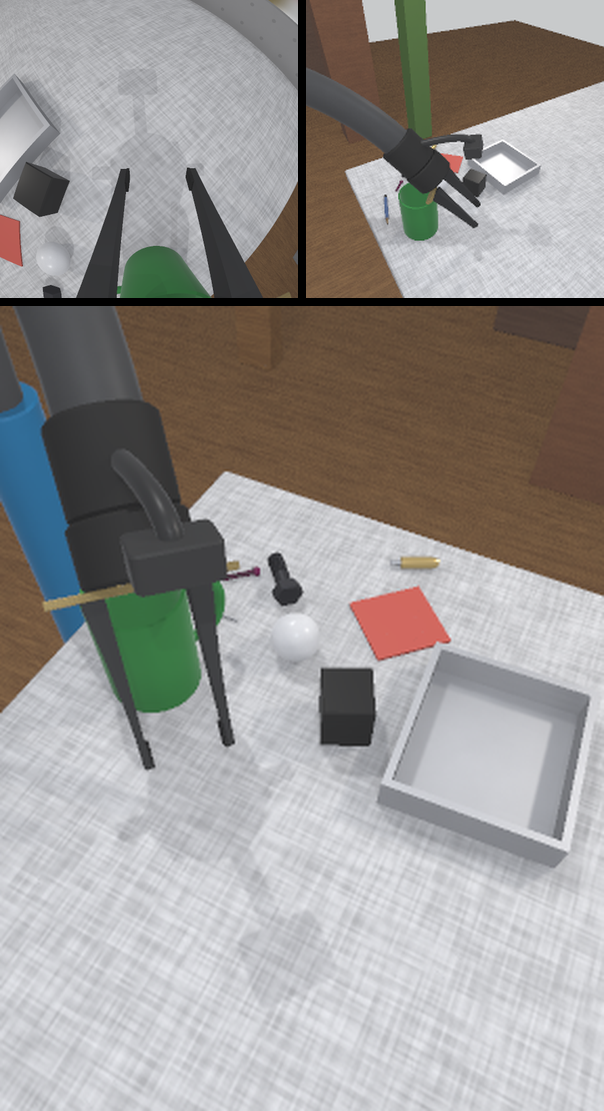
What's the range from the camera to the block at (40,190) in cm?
Approximately 14.5 centimeters.

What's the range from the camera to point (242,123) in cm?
Approximately 23.2 centimeters.

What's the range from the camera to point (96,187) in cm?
Approximately 19.7 centimeters.

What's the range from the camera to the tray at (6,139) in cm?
Approximately 19.8 centimeters.

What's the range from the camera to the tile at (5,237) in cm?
Approximately 16.3 centimeters.

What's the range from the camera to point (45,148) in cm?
Approximately 20.2 centimeters.

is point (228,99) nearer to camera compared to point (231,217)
No.

